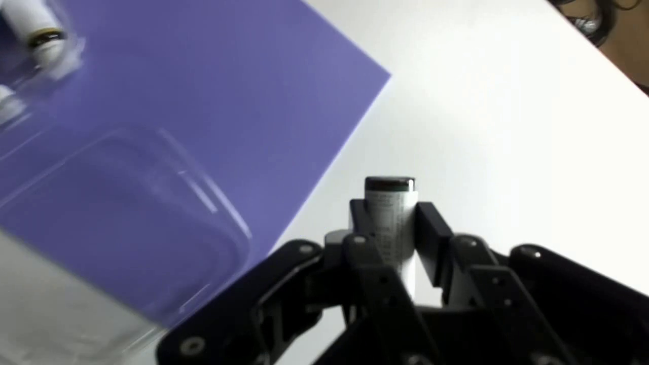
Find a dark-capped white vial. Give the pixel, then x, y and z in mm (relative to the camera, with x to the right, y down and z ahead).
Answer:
[391, 230], at (27, 19, 154)

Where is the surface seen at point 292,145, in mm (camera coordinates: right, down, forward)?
(-26, -31, 294)

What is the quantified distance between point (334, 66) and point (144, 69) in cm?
14.1

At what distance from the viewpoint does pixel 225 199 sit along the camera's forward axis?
286 millimetres

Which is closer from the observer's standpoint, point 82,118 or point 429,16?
point 82,118

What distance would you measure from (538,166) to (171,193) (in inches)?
12.29

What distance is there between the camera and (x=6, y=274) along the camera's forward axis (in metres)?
0.261

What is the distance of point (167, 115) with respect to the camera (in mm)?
275

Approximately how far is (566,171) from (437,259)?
0.274 m

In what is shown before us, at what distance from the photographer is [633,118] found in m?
0.349

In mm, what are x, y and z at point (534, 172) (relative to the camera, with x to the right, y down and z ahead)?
(187, -11, 334)

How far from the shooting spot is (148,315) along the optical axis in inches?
11.00

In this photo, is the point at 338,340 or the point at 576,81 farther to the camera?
the point at 576,81

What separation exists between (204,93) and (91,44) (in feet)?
0.269

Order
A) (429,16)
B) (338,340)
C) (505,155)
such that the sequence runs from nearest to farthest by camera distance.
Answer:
(338,340), (429,16), (505,155)

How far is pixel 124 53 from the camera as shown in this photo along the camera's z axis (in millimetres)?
267

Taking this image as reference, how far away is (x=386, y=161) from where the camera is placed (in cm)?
30.9

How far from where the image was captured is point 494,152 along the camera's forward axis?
0.326 m
